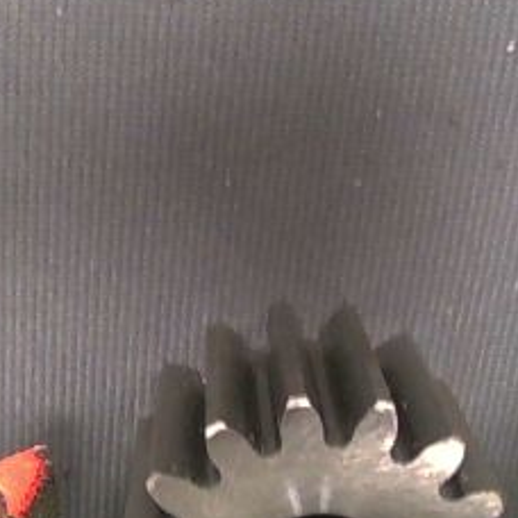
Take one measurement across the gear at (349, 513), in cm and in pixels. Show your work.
Real span ~ 4.2 cm
Endpoints: (126, 513), (498, 513)
Apparent span = 498 - 126 = 372 px
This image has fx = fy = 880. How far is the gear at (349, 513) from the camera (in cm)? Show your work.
Distance = focal length * real span / apparent span = 880 * 4.2 / 372 = 9.9 cm
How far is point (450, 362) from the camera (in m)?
0.114
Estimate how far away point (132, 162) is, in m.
0.102
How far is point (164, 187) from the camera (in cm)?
10.4
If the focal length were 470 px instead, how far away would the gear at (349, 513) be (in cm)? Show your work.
Distance = focal length * real span / apparent span = 470 * 4.2 / 372 = 5.3 cm
